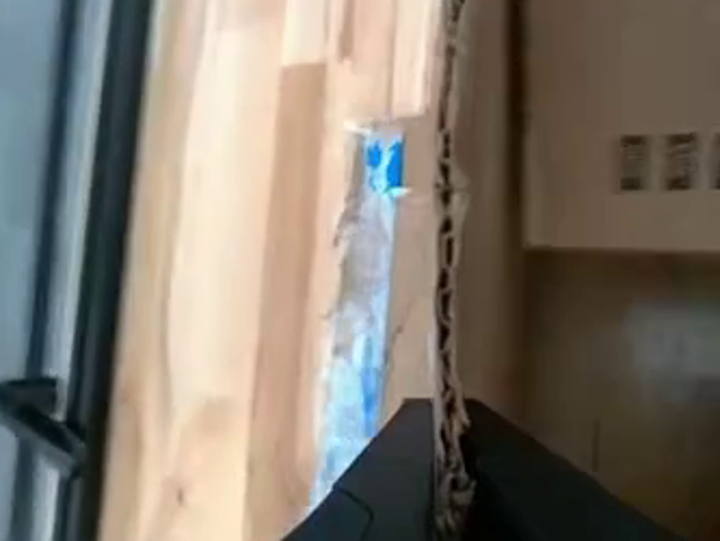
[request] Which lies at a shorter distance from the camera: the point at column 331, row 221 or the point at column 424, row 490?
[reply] the point at column 424, row 490
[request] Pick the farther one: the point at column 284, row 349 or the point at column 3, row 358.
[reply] the point at column 3, row 358
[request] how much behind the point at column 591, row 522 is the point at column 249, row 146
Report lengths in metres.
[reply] 0.348 meters
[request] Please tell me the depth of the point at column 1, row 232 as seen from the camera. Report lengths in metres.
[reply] 1.768 meters
